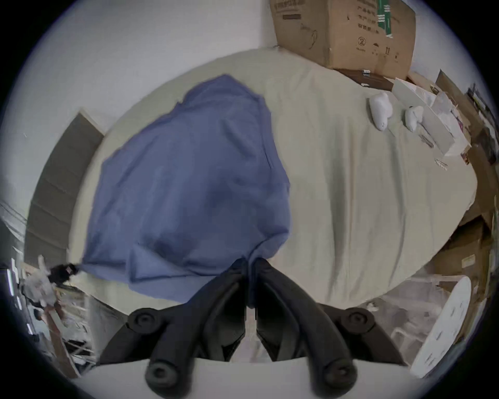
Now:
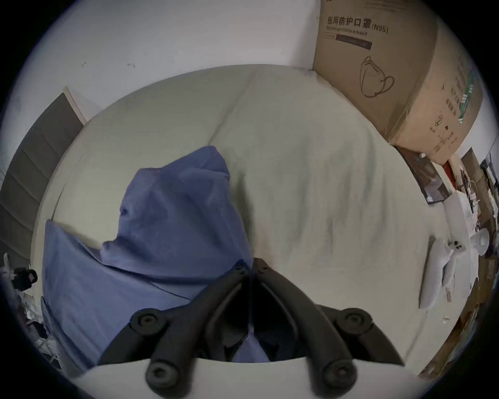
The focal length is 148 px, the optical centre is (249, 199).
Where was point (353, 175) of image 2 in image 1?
[291, 82]
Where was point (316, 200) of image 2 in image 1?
[271, 91]
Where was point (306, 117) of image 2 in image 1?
[267, 71]
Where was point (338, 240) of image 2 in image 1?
[283, 97]
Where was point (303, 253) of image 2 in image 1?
[266, 103]
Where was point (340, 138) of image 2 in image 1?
[286, 73]
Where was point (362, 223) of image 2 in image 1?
[297, 92]
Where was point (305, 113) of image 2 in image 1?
[266, 69]
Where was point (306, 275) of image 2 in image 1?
[269, 107]
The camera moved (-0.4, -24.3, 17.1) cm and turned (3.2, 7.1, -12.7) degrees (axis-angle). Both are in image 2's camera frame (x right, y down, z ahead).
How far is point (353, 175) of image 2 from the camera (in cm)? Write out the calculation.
In image 1: (291, 82)
Lens distortion: too large to triangulate
Depth ≈ 17.5 cm
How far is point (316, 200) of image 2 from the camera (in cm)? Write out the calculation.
In image 1: (271, 91)
Lens distortion: too large to triangulate
Depth ≈ 15.8 cm
